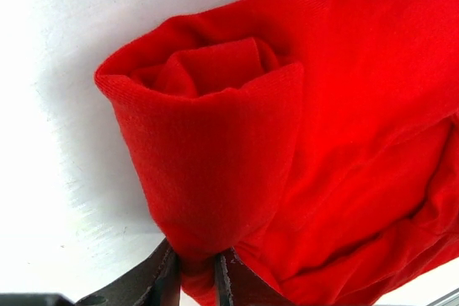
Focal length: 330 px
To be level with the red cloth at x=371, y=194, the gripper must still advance 1.6 in.
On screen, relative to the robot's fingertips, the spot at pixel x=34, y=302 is lower.
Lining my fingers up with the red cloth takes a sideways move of 3.7 in to the right.
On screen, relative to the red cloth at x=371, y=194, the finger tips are lower.
